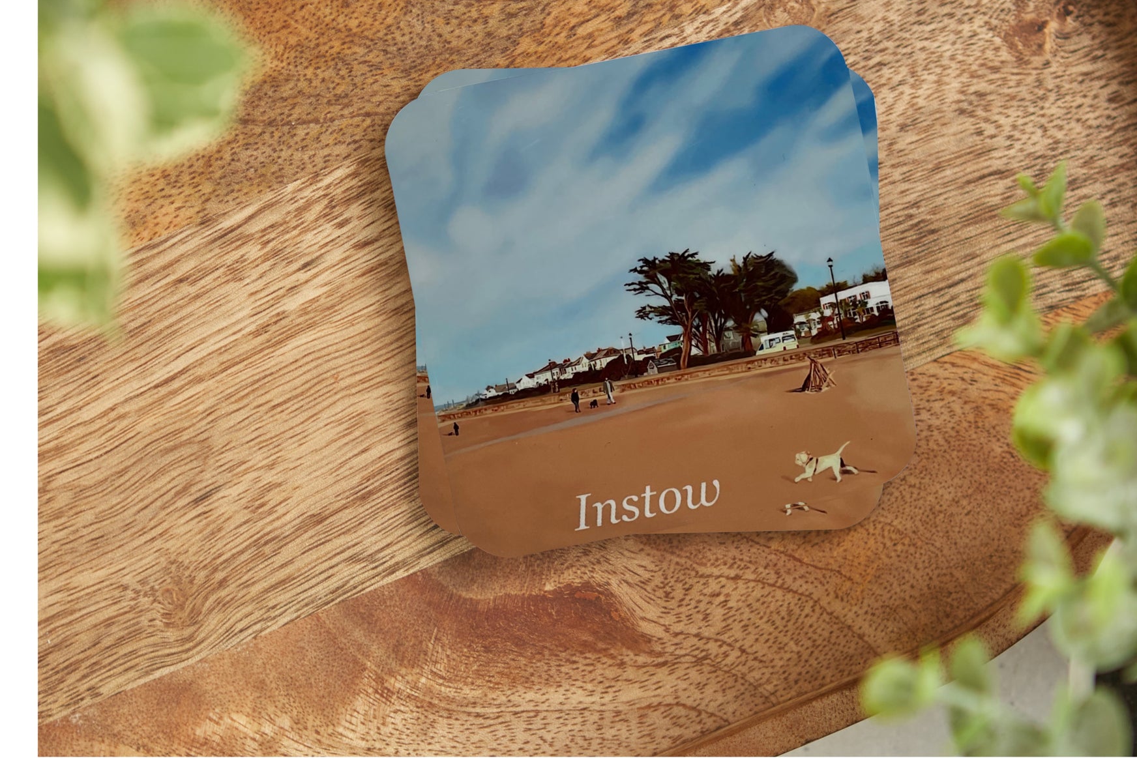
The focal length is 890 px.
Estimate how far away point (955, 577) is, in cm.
17.7
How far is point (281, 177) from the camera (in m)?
0.175
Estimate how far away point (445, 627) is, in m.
0.178
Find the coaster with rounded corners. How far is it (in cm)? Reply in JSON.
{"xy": [642, 279], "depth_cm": 17.4}
